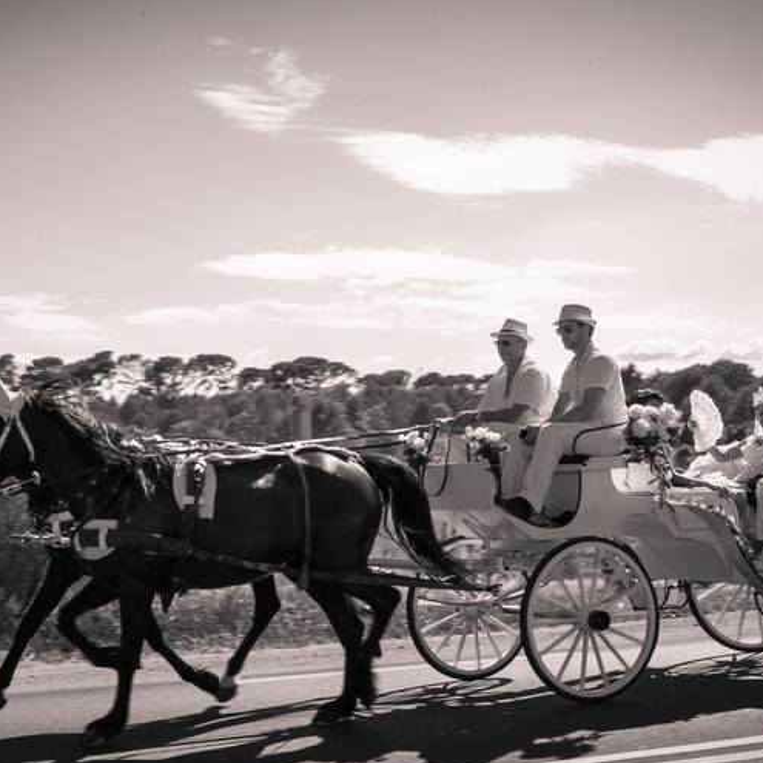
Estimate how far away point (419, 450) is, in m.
8.84
